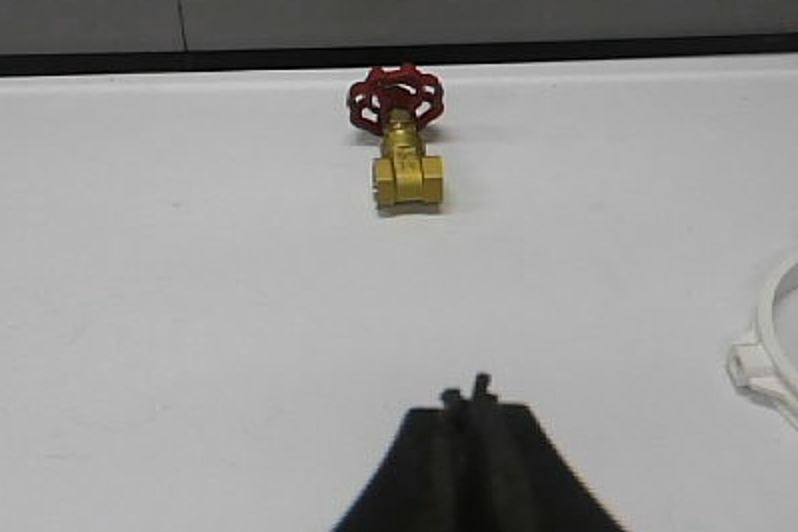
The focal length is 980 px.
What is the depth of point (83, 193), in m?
0.493
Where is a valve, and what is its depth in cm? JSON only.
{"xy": [395, 101], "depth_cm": 51.5}
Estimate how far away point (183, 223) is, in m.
0.481
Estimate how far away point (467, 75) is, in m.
0.592
